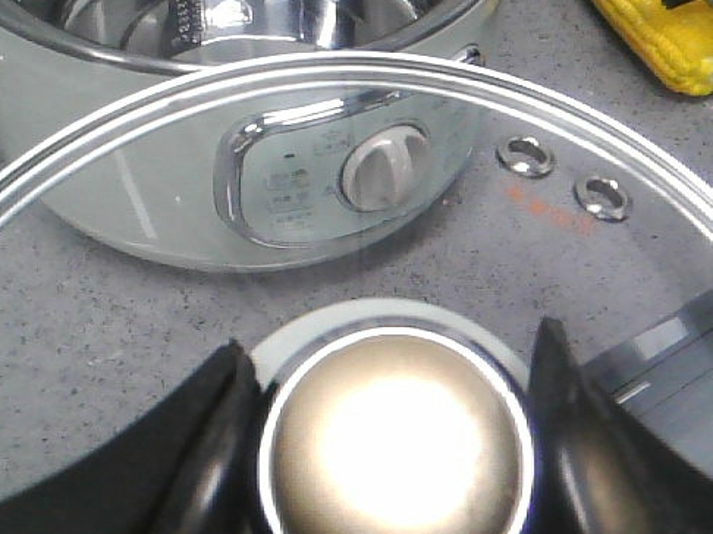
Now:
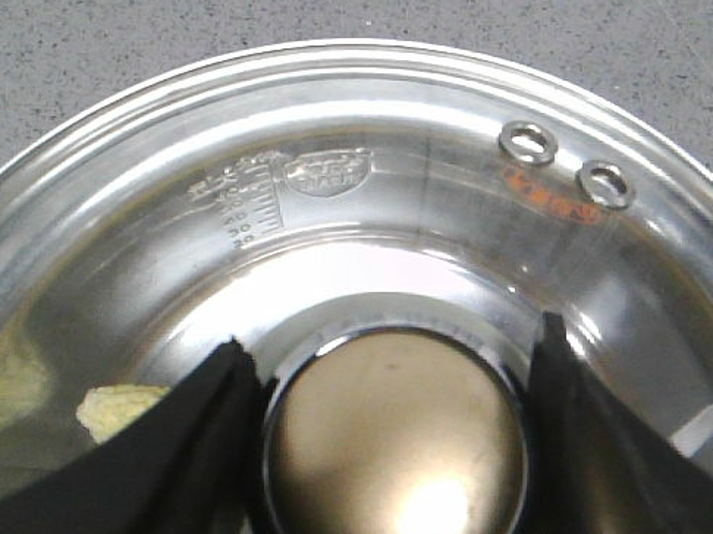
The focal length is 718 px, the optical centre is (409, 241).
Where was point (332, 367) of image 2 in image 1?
moved
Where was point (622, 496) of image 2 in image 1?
on the gripper
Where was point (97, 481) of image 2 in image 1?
on the gripper
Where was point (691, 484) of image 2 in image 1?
on the gripper
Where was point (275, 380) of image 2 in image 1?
on the gripper
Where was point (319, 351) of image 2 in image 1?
moved
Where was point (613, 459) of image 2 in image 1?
on the gripper
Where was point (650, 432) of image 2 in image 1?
on the gripper
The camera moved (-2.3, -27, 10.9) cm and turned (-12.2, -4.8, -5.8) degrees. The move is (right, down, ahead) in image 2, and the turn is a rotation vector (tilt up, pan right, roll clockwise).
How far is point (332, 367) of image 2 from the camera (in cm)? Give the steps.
Match in image 1: it moved, so can't triangulate
Depth by eye ~ 11.1 cm
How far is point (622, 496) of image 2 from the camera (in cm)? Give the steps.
Match in image 1: it moves with the camera, so can't triangulate
Depth by eye ~ 8.4 cm
